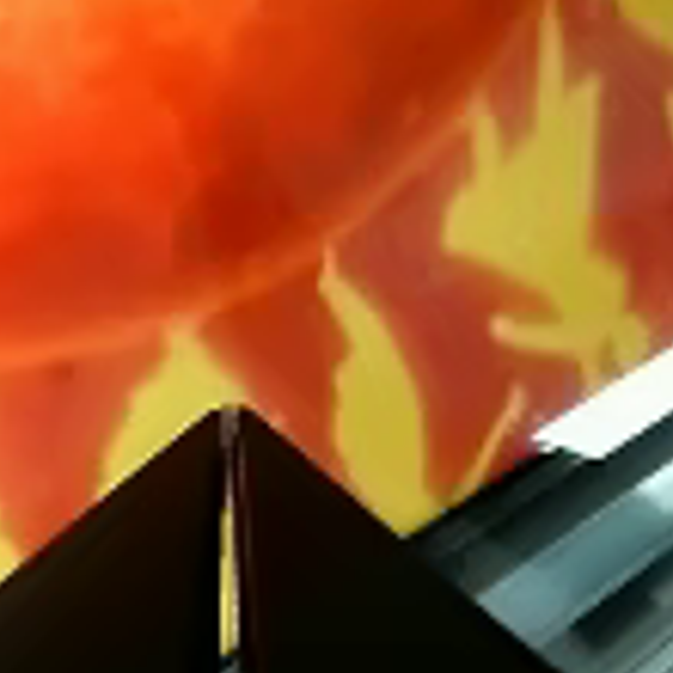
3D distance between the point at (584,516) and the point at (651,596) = 0.08 m.
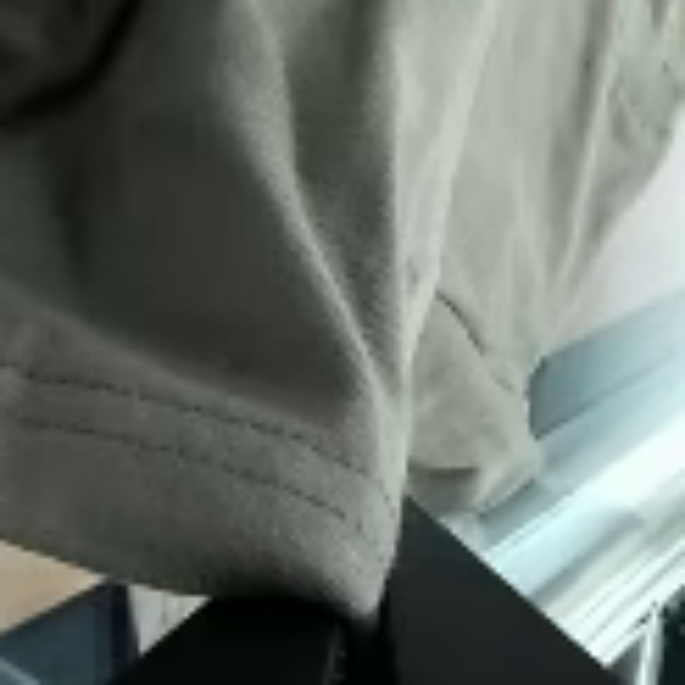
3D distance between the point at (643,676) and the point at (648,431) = 0.15 m.
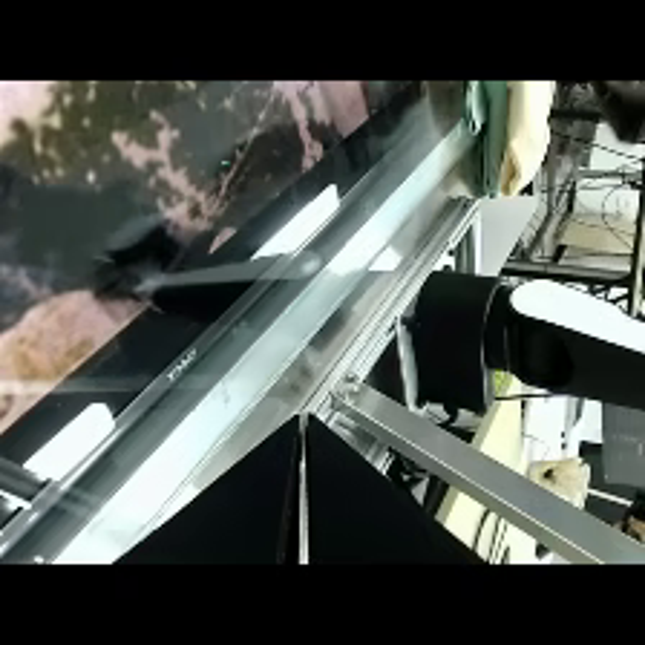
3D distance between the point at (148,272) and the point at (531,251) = 3.51 m.
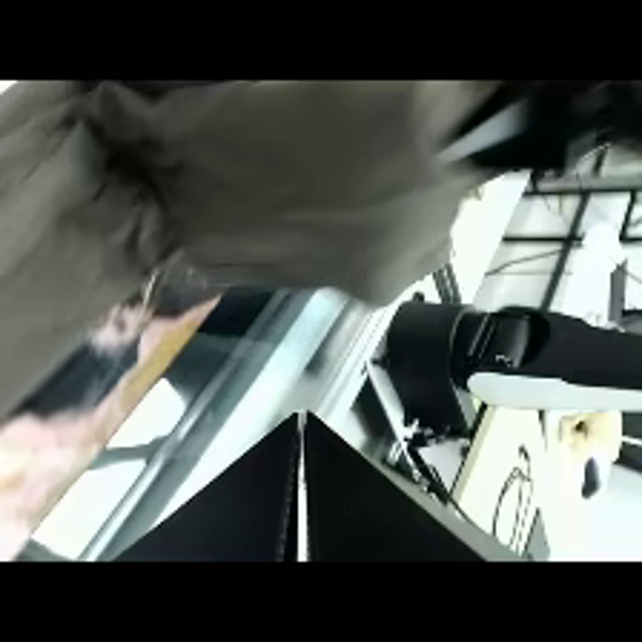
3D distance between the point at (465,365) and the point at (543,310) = 0.10 m.
